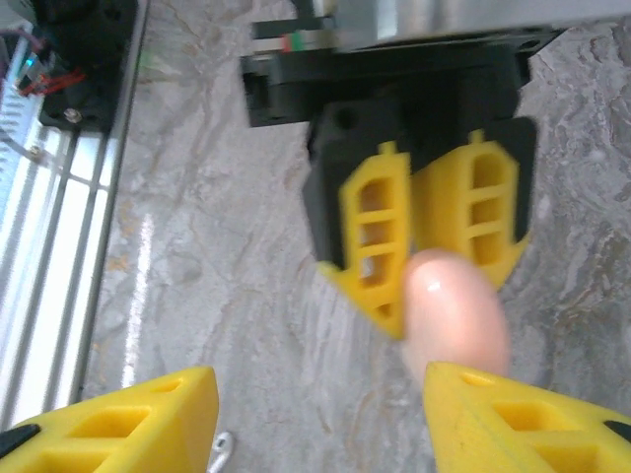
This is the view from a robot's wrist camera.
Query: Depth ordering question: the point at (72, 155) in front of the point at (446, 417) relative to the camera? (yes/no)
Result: No.
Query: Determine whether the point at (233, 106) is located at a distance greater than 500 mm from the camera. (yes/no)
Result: No.
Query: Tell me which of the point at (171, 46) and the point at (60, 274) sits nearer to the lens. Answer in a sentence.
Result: For the point at (171, 46) versus the point at (60, 274), closer to the camera is the point at (60, 274).
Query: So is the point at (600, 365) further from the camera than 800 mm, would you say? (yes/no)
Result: No.
